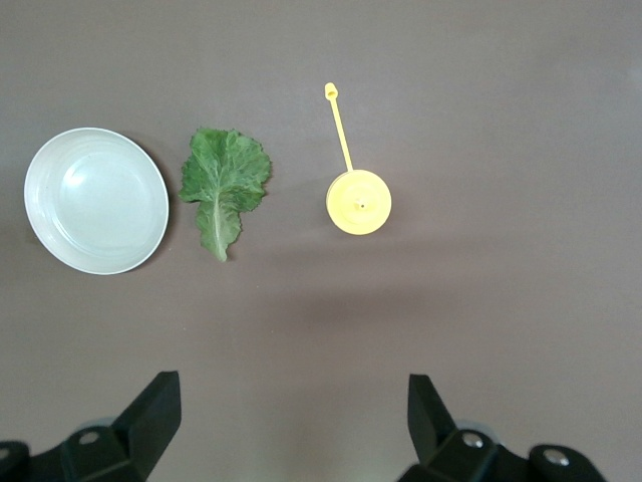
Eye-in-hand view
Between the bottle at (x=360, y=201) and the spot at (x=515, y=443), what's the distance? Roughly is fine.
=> 0.49 m.
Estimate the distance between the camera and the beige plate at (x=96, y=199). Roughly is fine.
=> 0.54 m.
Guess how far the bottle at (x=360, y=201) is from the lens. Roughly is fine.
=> 0.36 m.
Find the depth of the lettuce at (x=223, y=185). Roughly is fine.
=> 0.52 m.
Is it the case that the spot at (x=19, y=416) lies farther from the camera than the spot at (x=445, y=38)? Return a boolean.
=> True
